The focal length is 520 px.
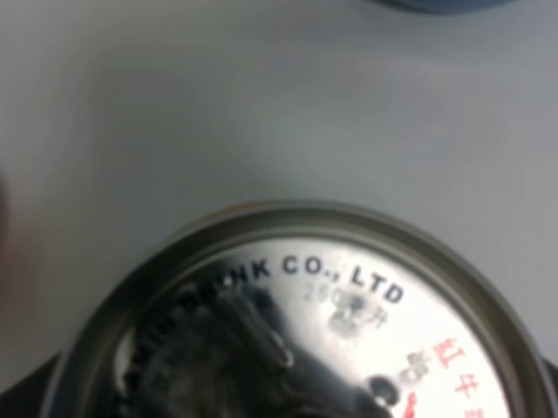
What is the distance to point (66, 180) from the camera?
0.202m

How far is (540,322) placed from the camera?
18.8 cm

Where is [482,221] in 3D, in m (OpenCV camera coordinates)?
(0.075, 0.003, 0.194)

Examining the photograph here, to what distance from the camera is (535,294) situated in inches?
7.46

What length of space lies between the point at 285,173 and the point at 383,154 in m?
0.038

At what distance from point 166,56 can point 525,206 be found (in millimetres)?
147

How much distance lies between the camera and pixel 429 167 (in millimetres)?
198

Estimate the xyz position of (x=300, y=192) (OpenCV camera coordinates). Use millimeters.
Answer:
(9, -7, 198)

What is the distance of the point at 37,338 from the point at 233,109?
0.367 feet

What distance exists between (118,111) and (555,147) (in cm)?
16.6

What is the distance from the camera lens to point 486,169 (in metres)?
0.197

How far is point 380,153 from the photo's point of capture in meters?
0.199

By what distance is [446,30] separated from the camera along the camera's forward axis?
0.674ft

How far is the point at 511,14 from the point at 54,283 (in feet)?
0.662

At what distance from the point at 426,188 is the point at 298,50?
0.073 meters

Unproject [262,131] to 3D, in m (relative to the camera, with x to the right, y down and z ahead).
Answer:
(-0.005, -0.031, 0.202)

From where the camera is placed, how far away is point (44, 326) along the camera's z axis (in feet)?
0.639

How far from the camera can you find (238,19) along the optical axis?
209 mm
